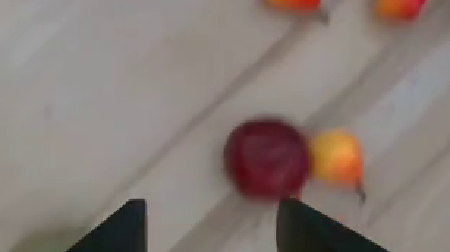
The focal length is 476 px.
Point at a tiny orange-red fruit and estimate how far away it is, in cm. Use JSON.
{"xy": [337, 158], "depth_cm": 27.0}
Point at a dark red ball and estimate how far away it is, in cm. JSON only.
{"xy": [267, 158], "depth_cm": 24.9}
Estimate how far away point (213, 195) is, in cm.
28.7
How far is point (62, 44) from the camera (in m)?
0.292
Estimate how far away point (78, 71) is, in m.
0.291
